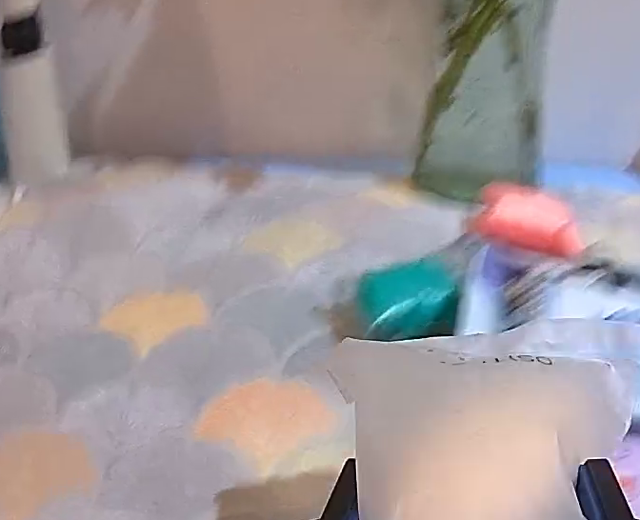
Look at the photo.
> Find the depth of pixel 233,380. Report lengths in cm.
The distance between the lens and pixel 233,380 is 24.5 centimetres.
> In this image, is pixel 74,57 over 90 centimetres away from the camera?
no
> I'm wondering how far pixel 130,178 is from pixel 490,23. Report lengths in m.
In the real scene, pixel 490,23 and pixel 130,178 are separated by 0.261 metres, point to point.
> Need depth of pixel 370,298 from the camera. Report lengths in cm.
The camera is separated from pixel 370,298 by 24.9 centimetres.
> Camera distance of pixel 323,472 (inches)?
Looking through the camera, pixel 323,472 is about 7.9 inches away.
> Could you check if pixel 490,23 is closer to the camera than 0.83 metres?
yes
